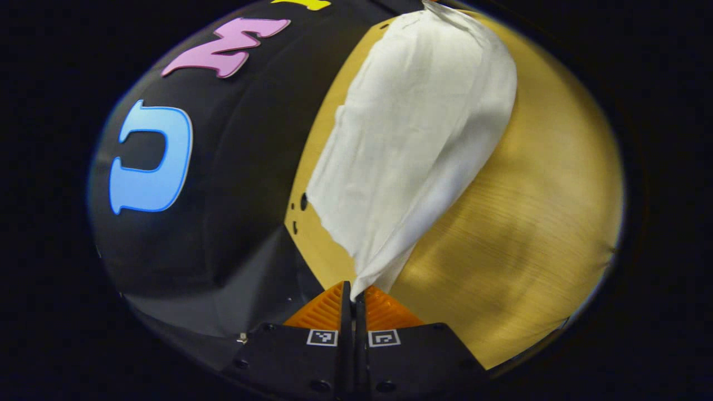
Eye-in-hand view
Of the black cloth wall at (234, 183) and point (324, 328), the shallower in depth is point (324, 328).
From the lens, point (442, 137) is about 18.7 centimetres away.
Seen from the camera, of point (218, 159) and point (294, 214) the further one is point (294, 214).
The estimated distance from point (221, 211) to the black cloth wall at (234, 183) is 10.3 centimetres.
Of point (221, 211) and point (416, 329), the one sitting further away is point (221, 211).
